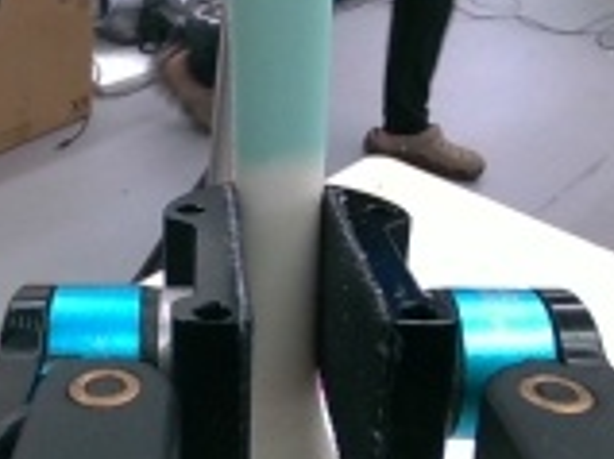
Give the depth of the spot at column 608, row 163 relative to the camera. Answer in a sentence.
It's roughly 95.1 in from the lens.

Tell me the distance between the camera and the spot at column 515, row 275. Tell me briefly.
25.4 in or so.

Which is nearest the camera out of the spot at column 9, row 17 and the spot at column 307, row 5? Answer in a sentence.
The spot at column 307, row 5 sits closer.

Camera distance of the spot at column 415, row 395? Answer in a sentence.
I'd say 3.1 in.

Along the viewing direction, how far away is the spot at column 237, row 445? Answer in a sentence.
The depth is 3.0 in.

Please determine how far apart the spot at column 515, row 275 and the spot at column 415, row 395 are. Tell me briefly.
Roughly 23.1 in in a straight line.

Using depth, how far is the spot at column 237, row 445 from the spot at column 9, row 17? Tell me briefly.
roughly 76.2 in

